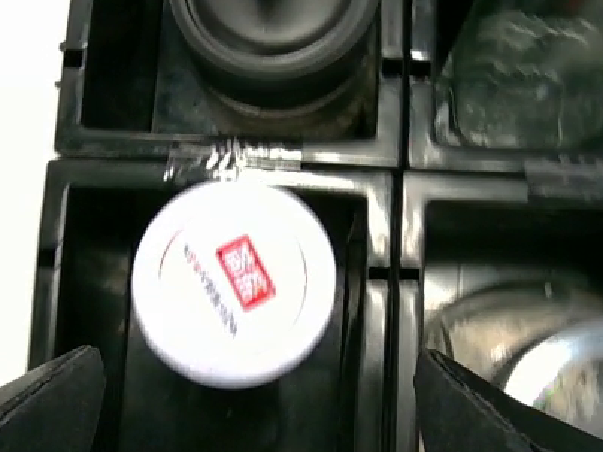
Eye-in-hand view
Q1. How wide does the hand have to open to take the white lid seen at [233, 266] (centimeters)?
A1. My estimate is 6.0 cm.

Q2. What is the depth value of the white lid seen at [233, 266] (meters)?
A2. 0.173 m.

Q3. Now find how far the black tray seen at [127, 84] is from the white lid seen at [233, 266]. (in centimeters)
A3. 11.9 cm

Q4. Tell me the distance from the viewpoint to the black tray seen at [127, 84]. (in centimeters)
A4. The camera is 24.4 cm from the black tray seen at [127, 84].

